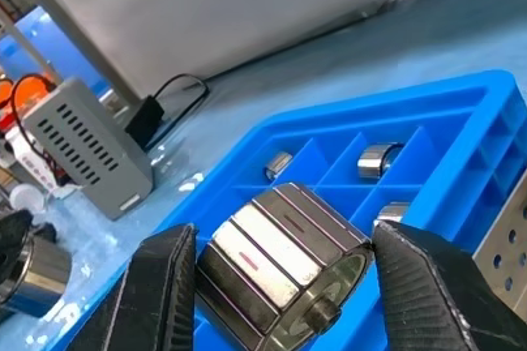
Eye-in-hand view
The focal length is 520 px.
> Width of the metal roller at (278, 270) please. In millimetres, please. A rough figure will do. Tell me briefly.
34 mm
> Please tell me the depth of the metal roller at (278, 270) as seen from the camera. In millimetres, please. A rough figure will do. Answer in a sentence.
The depth is 101 mm.
